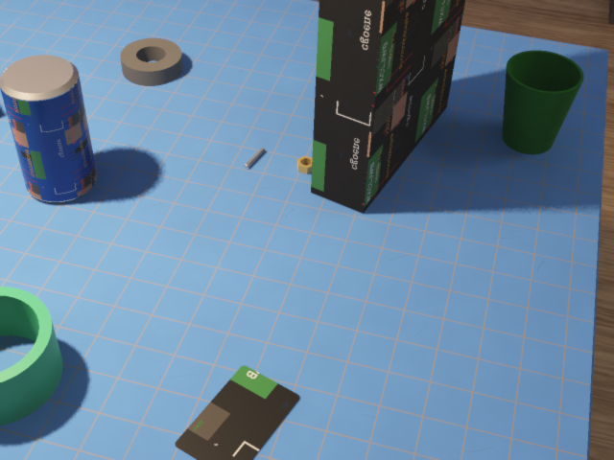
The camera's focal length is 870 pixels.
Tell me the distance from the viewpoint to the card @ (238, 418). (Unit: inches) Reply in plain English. I'd estimate 25.2 inches.
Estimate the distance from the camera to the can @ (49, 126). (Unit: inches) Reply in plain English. About 29.1 inches from the camera.
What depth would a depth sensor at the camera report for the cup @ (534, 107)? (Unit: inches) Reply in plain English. 32.5 inches from the camera.
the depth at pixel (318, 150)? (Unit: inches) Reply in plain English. Estimated at 30.8 inches.
